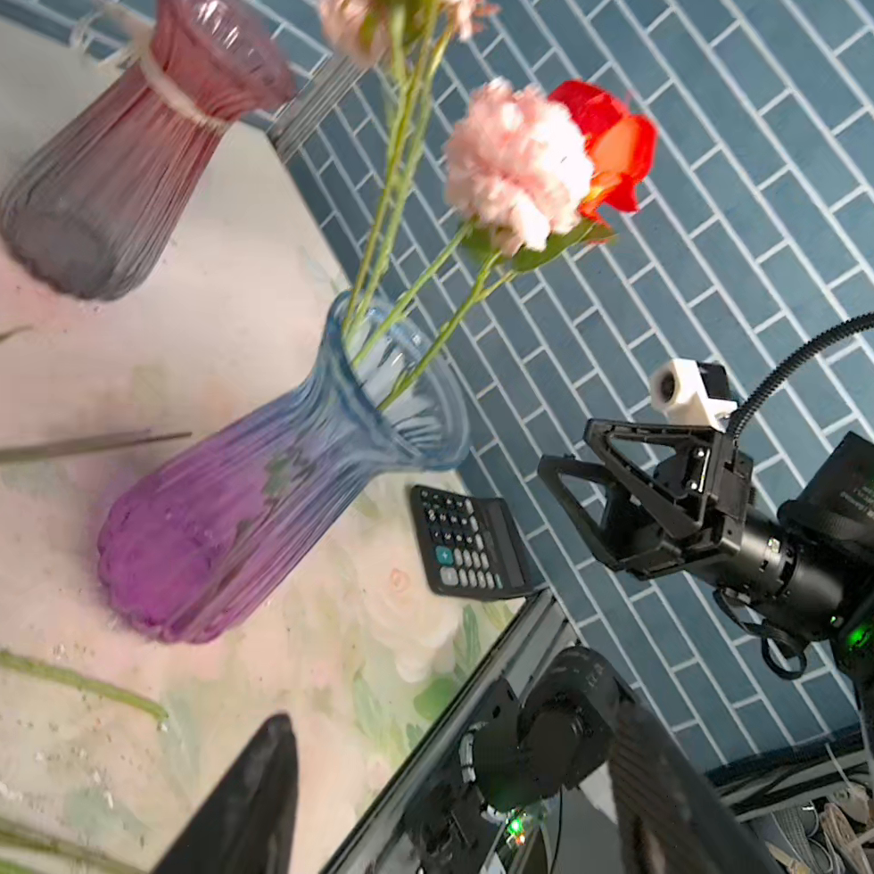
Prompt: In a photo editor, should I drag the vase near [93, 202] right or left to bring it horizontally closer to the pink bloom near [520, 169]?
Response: Right

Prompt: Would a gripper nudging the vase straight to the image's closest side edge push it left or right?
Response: Left

